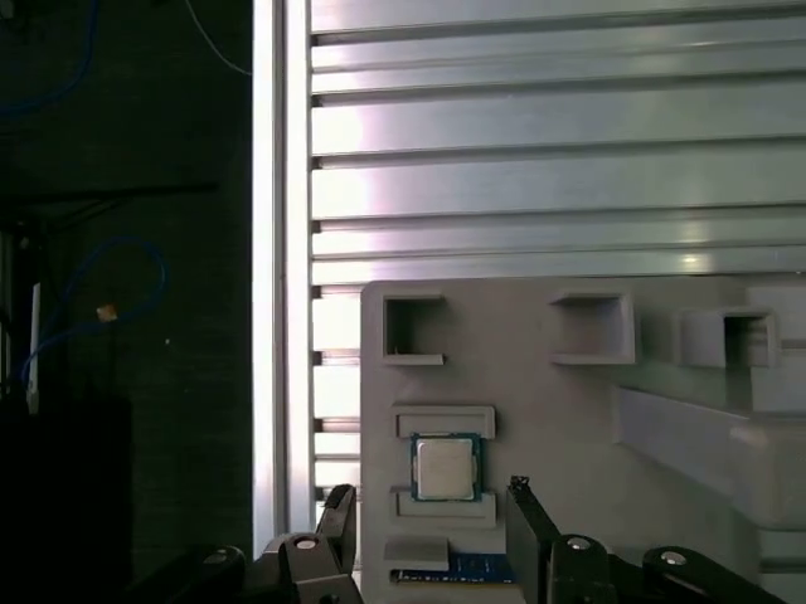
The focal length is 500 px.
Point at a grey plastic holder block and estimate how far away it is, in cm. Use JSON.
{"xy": [423, 418], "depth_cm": 27.6}
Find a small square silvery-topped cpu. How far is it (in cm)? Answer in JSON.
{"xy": [446, 459], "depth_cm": 26.9}
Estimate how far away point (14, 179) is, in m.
1.24
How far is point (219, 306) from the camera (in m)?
1.18
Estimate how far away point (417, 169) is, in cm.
30.2
